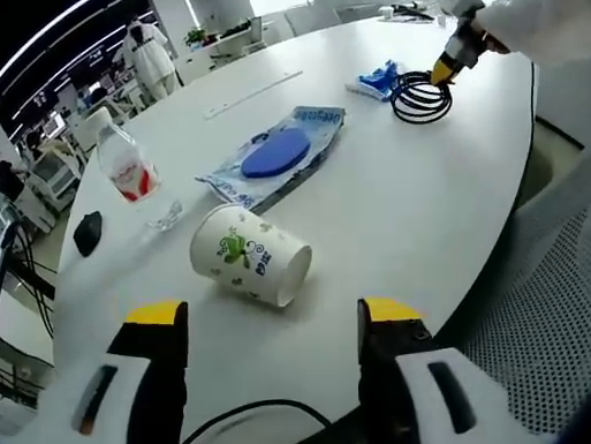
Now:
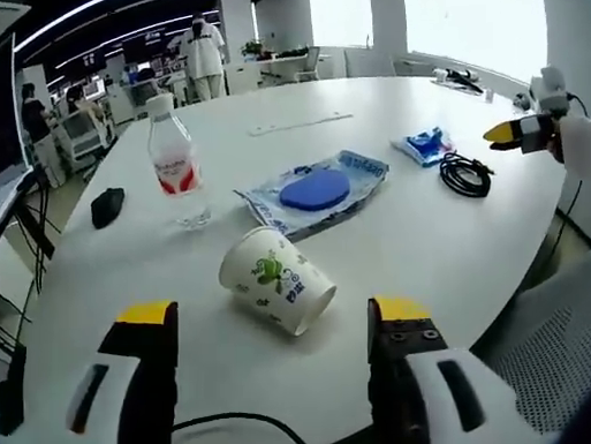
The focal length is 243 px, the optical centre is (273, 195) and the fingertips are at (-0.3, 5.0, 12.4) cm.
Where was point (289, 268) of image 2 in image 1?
[252, 239]
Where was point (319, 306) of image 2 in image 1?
[298, 271]
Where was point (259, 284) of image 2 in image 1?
[227, 264]
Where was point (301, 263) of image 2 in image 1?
[264, 231]
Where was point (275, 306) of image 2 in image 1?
[250, 282]
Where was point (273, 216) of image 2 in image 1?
[238, 191]
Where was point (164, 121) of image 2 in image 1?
[109, 134]
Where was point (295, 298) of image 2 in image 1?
[264, 269]
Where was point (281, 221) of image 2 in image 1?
[246, 194]
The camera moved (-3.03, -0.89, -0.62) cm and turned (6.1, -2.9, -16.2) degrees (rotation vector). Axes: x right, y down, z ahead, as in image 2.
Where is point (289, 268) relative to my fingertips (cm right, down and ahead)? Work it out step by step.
Same point in image 1: (252, 239)
Lens distortion: small
With the camera's turn undone = (252, 239) rotated by (-6.1, 2.9, 16.2) degrees = (249, 260)
Parallax in x = 249 − 289 = -40 px
Pixels from centre = 249 − 273 = -24 px
Depth = (focal length × move right − pixels from centre × move ahead) ÷ parallax = (243 × (-3.03) − (-24) × (-0.62)) ÷ (-40) = (-736.29 − 14.88) ÷ (-40) = -751.17 ÷ (-40) = 18.8 cm
Right of the camera ≈ 1.3 cm
Down from the camera ≈ 5.8 cm
Offset = (right, down, depth) − fingertips = (1.3, 5.8, 18.8) − (-0.3, 5.0, 12.4) = (1.6, 0.8, 6.4) cm
Between the fingers? no
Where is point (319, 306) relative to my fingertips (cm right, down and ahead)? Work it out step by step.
Same point in image 1: (298, 271)
Lens distortion: too large to triangulate
Depth by eye ≈ 18.0 cm
Right of the camera ≈ 3.8 cm
Down from the camera ≈ 9.0 cm
Offset = (right, down, depth) − fingertips = (3.8, 9.0, 18.0) − (-0.3, 5.0, 12.4) = (4.1, 4.0, 5.6) cm
Between the fingers? no
